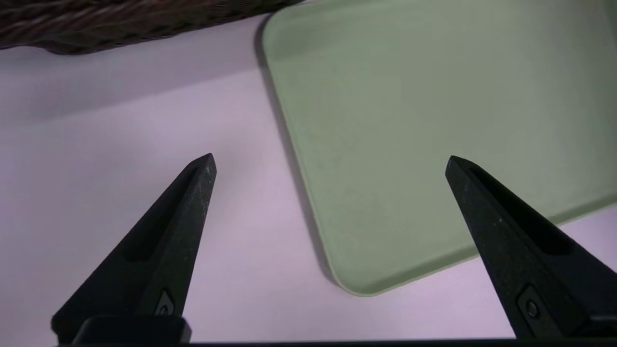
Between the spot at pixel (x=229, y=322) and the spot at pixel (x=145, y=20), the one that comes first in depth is the spot at pixel (x=145, y=20).
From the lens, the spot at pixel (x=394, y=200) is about 29.1 cm away.
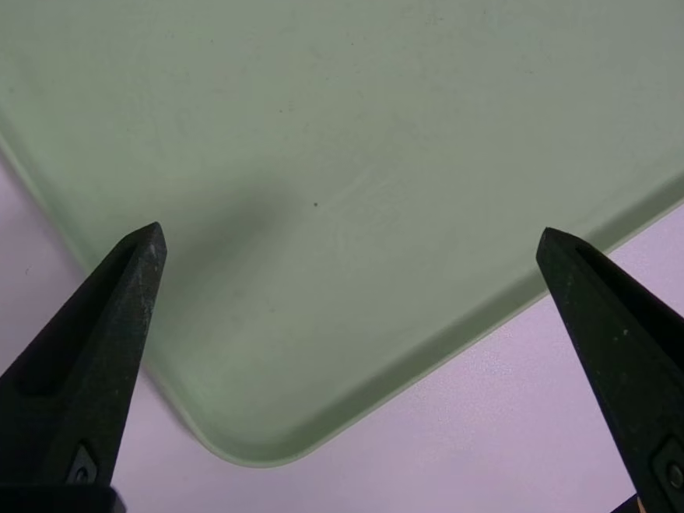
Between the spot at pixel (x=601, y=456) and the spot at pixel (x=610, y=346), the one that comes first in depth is the spot at pixel (x=610, y=346).
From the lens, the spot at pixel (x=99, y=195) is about 18.5 cm away.
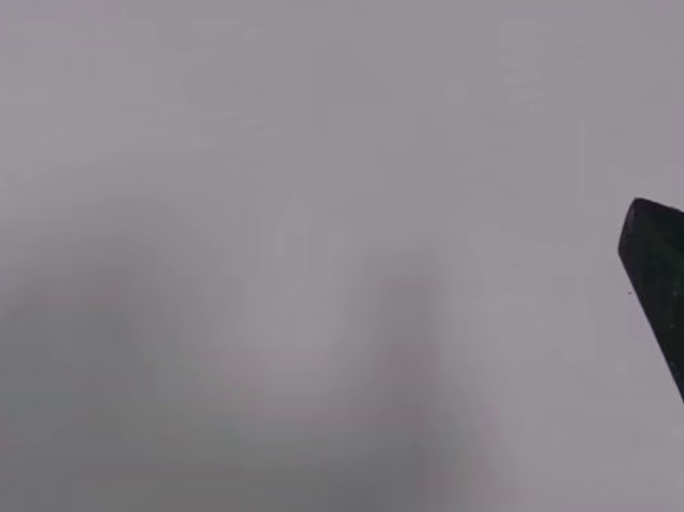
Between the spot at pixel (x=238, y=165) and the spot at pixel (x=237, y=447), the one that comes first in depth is the spot at pixel (x=237, y=447).
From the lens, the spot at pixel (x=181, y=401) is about 22.5 cm away.
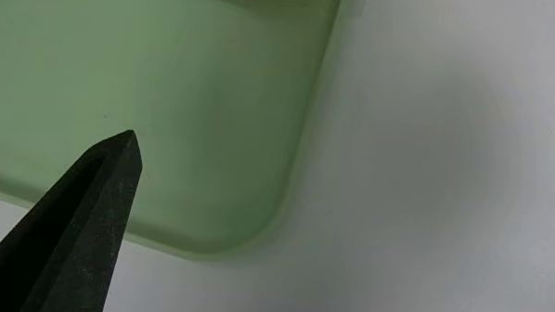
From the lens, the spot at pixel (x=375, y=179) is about 23.1 cm away.
